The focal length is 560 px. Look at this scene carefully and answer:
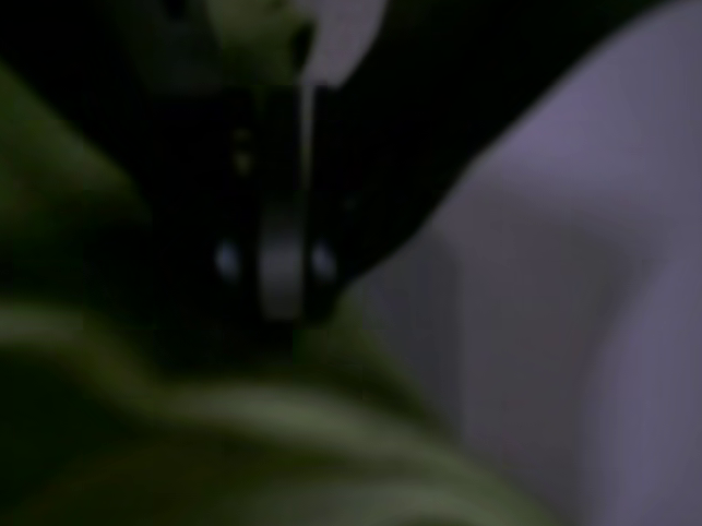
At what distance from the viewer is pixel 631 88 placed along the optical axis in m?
0.211

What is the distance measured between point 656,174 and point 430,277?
102 mm

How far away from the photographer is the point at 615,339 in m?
0.211

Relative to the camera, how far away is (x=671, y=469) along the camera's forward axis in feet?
0.737

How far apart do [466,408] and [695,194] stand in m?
0.125

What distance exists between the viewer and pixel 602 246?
20.6 centimetres

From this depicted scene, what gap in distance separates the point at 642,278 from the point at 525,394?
6.5 cm

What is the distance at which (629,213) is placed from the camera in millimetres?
212

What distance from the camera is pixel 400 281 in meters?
0.167

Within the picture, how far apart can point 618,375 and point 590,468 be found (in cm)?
3.2

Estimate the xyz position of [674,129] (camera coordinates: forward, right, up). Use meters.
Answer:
(0.221, 0.116, 0.049)

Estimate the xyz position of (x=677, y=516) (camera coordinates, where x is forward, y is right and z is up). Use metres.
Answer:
(0.226, 0.114, -0.089)

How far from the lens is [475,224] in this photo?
0.180m

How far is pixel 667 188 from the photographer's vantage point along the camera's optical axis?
22.0 cm

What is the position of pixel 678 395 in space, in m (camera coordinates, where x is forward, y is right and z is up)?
(0.226, 0.116, -0.047)

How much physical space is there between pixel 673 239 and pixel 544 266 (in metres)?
0.060

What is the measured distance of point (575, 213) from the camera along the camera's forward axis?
0.200 m
